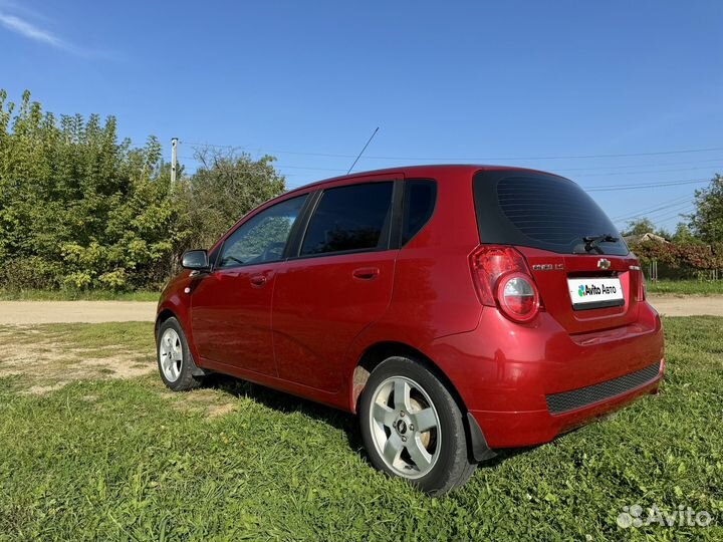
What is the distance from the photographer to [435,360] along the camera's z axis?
258 cm

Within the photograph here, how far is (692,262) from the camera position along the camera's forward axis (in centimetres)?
2289

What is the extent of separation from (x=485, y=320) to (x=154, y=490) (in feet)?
6.10

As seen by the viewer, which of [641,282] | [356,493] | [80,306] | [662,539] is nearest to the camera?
[662,539]

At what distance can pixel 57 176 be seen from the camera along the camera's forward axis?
15211mm

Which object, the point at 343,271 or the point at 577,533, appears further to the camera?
the point at 343,271

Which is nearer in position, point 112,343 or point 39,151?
point 112,343

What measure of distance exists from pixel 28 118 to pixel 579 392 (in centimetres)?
2008

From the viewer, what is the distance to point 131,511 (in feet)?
8.21

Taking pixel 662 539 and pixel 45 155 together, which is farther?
pixel 45 155

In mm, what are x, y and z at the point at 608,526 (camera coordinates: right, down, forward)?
(1093, 1133, 2393)

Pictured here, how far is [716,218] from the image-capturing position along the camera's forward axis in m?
38.8

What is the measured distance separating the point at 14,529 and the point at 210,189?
2444cm

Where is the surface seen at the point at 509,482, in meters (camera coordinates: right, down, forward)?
(0.77, 1.10, 2.81)

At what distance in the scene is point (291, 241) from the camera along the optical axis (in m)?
3.74

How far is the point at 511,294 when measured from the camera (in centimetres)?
248

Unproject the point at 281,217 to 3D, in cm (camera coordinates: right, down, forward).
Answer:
(-59, -40, 402)

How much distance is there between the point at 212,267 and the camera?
4.54 m

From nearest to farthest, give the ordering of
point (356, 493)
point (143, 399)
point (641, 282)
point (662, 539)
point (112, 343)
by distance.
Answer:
point (662, 539)
point (356, 493)
point (641, 282)
point (143, 399)
point (112, 343)

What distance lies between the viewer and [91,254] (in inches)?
614

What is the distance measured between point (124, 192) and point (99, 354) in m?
11.2

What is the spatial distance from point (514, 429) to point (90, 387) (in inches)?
158

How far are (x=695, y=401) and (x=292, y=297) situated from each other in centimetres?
305
